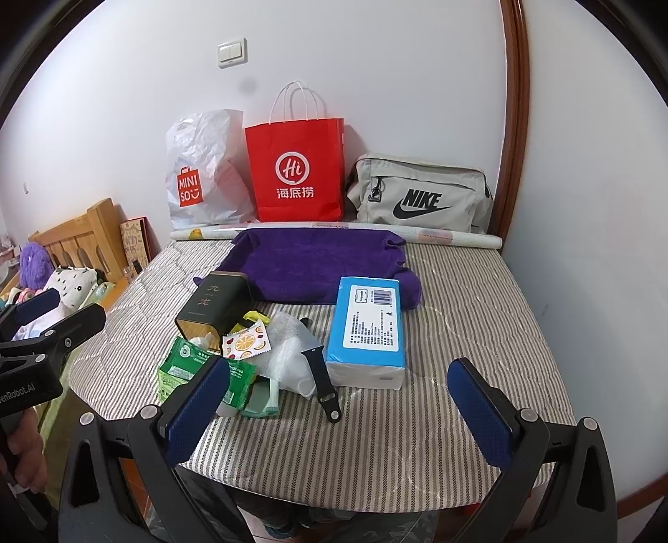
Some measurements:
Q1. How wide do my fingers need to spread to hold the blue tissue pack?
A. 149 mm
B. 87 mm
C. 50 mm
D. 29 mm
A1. B

